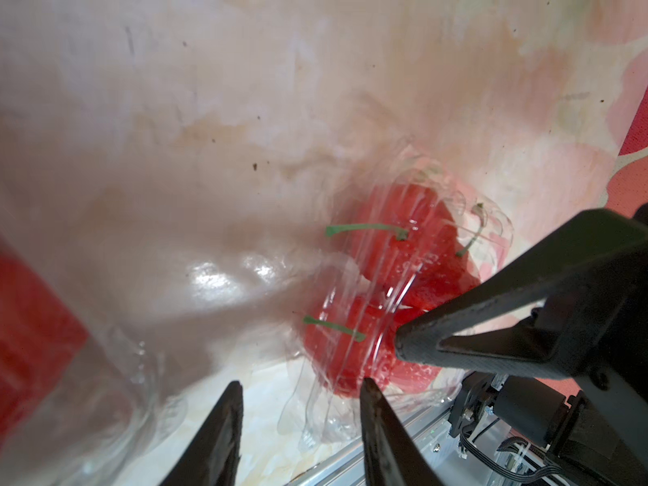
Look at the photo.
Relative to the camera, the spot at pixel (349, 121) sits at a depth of 0.106 m.
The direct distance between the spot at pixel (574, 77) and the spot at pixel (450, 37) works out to 0.195 m.
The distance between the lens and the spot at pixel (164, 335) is 0.083 m.
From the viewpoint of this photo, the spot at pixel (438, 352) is 0.114 m away.
